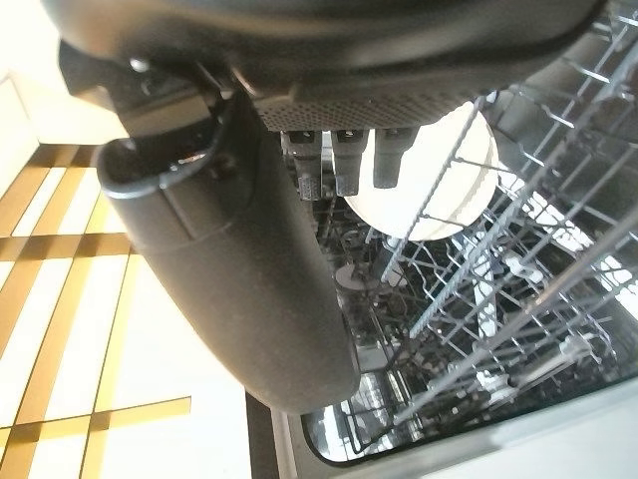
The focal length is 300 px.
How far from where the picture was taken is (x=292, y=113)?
6.7cm

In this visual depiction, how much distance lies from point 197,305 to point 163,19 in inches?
1.73

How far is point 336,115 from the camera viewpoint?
0.227 ft

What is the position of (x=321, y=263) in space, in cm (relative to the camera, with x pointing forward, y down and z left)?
(6.6, 0.3, -0.1)

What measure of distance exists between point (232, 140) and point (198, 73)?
0.43 inches

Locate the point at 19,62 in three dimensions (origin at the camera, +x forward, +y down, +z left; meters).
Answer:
(0.077, -0.048, 0.078)

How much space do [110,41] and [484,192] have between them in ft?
1.249

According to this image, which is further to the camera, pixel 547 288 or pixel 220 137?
pixel 547 288

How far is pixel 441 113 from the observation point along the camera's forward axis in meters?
0.071

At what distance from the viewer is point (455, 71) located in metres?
0.051

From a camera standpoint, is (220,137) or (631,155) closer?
(220,137)

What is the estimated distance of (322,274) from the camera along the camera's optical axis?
0.215 feet

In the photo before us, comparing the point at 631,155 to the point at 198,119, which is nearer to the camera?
the point at 198,119

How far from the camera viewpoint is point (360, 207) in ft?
1.582

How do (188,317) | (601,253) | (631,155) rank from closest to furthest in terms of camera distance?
(188,317) < (601,253) < (631,155)

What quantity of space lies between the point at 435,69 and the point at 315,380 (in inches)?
2.70

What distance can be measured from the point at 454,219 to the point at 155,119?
39.1 cm

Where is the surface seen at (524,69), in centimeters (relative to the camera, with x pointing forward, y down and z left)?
(5.1, -3.0, -3.5)

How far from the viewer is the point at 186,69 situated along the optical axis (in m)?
0.044

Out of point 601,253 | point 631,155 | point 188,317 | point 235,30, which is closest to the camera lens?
point 235,30

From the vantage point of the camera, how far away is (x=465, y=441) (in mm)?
312

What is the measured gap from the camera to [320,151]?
0.436 feet

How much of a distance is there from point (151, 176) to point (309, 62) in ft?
0.100
